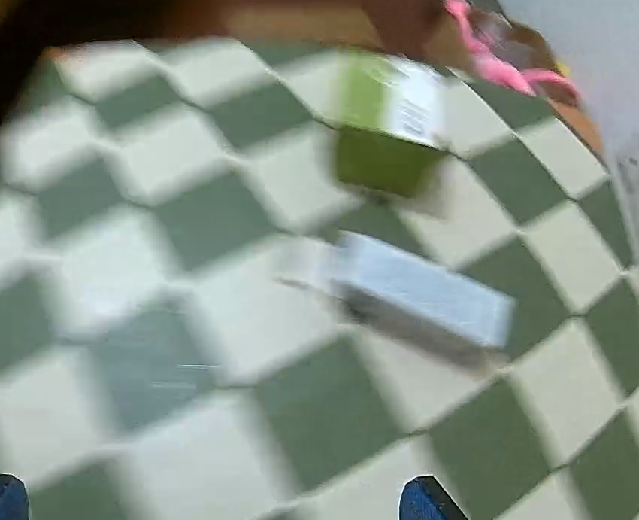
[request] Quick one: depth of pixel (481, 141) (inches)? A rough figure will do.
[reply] Approximately 14 in.
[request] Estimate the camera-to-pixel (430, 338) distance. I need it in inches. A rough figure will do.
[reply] Approximately 10 in.
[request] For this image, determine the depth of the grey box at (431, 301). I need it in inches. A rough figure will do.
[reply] Approximately 10 in.
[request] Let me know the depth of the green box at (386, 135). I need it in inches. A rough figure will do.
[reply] Approximately 11 in.
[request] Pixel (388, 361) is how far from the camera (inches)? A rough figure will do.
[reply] Approximately 10 in.
